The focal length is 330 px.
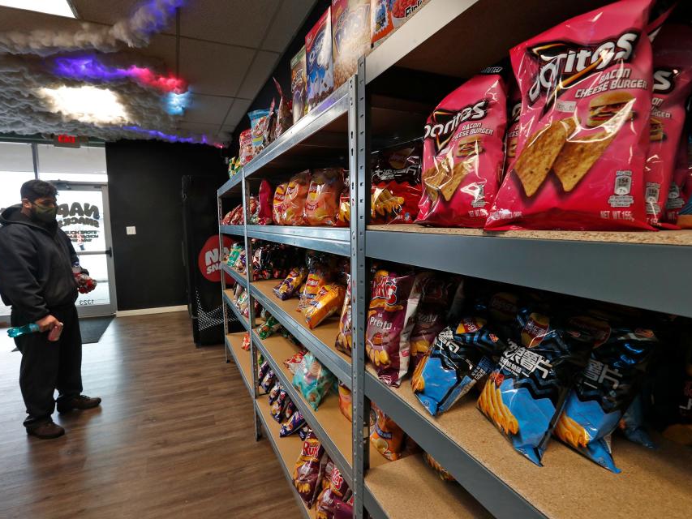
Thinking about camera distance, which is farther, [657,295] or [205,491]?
[205,491]

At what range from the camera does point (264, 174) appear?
2.20 meters

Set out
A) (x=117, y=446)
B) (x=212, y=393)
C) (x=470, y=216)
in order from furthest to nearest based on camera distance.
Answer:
(x=212, y=393) > (x=117, y=446) > (x=470, y=216)

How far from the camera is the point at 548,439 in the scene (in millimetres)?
549

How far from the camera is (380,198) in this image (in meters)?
0.92

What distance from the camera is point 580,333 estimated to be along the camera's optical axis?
0.59 m

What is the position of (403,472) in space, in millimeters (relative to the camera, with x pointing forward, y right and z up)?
(901, 155, -581)

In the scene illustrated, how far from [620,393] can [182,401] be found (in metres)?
3.01

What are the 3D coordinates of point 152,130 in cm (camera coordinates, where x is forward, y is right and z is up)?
(460, -282, 186)

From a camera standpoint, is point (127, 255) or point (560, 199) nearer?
point (560, 199)

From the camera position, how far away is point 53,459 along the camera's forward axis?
2.03 metres

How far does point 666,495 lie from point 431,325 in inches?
18.3

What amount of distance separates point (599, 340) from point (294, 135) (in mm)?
1047

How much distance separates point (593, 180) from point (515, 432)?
418 mm

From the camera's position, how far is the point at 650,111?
0.43m

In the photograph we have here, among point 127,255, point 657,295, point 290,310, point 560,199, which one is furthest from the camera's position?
point 127,255

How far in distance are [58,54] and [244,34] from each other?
5.18 feet

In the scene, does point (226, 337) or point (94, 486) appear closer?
point (94, 486)

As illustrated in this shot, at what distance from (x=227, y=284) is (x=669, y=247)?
4.14m

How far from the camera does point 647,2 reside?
417 mm

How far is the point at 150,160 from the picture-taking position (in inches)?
211

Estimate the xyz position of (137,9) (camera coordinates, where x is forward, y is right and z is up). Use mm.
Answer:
(2156, -1421, 1701)

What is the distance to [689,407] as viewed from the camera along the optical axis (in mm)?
558
